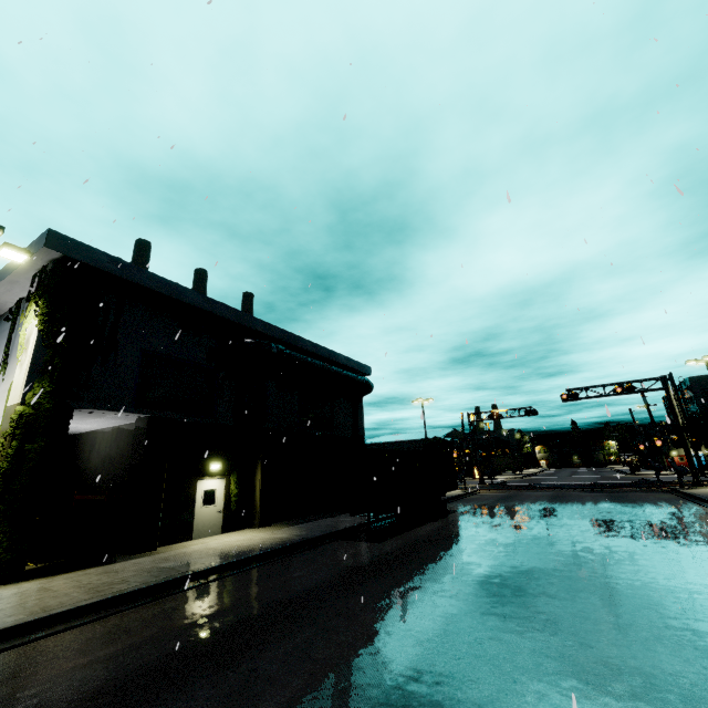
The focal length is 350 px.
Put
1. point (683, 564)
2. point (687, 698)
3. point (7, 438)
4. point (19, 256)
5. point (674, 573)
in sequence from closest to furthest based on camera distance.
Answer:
point (687, 698)
point (674, 573)
point (683, 564)
point (7, 438)
point (19, 256)

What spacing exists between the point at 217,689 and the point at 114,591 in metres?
5.51

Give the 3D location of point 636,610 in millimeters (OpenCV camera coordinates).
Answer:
(5439, 4928, 6812)

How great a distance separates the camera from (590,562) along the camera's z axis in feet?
33.0

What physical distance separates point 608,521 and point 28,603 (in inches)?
825

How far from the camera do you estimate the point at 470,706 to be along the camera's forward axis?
433 centimetres

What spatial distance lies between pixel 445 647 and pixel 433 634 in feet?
1.66

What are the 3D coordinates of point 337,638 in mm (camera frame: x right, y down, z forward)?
(-282, 5010, 6227)

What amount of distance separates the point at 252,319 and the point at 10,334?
968cm

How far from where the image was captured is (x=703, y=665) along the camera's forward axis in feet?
16.2

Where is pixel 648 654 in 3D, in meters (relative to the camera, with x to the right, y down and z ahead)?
(4.40, 4.48, 5.28)

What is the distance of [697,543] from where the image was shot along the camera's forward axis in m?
11.6

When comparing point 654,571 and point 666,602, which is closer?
point 666,602

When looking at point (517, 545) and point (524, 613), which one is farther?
point (517, 545)

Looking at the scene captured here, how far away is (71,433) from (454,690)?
20.6m

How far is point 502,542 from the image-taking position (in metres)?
13.1

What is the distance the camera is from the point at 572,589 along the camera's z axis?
8.07 metres

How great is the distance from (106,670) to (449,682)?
5.24 meters

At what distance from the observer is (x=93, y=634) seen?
6.88 metres

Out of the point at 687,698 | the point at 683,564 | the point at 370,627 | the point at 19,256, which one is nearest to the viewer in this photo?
the point at 687,698

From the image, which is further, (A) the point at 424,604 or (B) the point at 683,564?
(B) the point at 683,564

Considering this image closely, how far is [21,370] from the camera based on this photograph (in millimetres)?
11289

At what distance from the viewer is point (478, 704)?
436 cm
